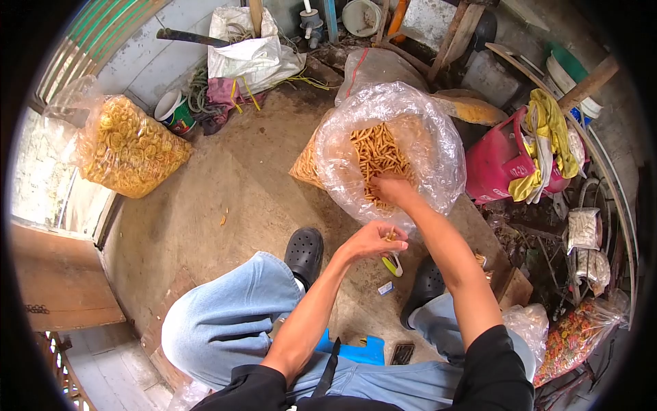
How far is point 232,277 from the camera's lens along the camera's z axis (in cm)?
37.3

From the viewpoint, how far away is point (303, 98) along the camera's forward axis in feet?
2.64

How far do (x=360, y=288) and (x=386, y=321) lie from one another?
0.16 metres

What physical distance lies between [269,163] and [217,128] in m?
0.34

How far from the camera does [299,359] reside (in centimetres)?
30.0

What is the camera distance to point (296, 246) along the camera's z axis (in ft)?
2.13

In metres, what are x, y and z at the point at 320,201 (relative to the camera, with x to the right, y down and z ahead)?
(-0.038, -0.042, 0.738)

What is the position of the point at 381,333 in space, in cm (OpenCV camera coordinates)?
(17.9, 42.7, 64.7)

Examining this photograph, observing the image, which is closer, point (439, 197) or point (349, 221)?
point (439, 197)

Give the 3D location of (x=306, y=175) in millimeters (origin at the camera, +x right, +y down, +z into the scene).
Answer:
(-80, -121, 665)

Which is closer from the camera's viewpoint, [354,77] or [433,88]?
[354,77]

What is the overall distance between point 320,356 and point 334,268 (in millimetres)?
228

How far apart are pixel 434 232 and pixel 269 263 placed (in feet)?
1.26

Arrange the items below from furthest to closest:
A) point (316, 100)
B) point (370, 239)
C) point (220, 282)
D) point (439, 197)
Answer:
point (316, 100) > point (439, 197) > point (370, 239) > point (220, 282)

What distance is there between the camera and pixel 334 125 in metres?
0.43

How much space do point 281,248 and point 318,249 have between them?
15.2cm

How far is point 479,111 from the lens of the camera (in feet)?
1.56

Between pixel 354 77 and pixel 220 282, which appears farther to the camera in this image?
pixel 354 77

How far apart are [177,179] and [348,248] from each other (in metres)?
0.90

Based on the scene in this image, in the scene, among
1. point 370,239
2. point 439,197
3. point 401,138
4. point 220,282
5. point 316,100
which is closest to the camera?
point 220,282

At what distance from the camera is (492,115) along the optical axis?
474 mm

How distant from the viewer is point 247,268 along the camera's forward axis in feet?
1.40

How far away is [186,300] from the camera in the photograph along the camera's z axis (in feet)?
0.81
